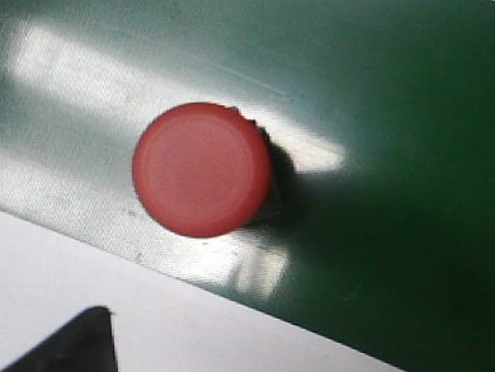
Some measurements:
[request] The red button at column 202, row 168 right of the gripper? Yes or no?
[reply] no
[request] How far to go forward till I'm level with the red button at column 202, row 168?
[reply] 0.03 m more.
